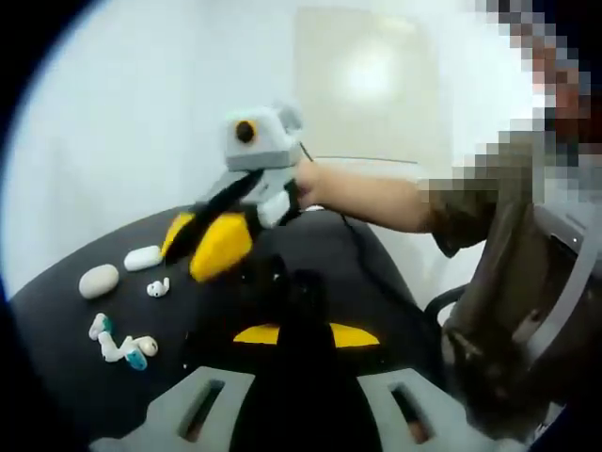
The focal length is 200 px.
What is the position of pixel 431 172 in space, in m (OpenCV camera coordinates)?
(0.491, -0.232, 0.659)

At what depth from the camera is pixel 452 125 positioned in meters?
0.574

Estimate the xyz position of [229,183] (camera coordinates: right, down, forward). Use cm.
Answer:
(-7.9, -4.9, 18.8)

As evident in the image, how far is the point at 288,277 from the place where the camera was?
0.646 feet

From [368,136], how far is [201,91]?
703mm

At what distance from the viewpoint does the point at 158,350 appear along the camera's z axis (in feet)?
0.288

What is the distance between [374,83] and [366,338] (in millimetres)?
811

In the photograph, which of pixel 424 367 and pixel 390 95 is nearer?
pixel 424 367

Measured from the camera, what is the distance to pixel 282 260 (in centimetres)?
23.5

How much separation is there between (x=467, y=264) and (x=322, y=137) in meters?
0.862

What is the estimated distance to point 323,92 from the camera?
601 millimetres

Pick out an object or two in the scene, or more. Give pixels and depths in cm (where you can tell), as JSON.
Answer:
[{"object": "rounded rectangular case", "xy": [143, 257], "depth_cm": 19.5}, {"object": "bare forearm", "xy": [376, 193], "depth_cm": 25.8}, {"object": "black table", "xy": [56, 320]}, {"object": "oval white case", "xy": [100, 281]}, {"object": "cable", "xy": [353, 231]}]

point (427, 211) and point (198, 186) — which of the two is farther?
point (198, 186)

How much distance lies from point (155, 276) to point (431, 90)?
986mm

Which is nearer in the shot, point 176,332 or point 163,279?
point 176,332

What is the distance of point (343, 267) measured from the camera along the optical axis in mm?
213

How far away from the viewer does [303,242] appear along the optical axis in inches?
11.45

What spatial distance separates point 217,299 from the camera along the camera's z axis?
0.508ft
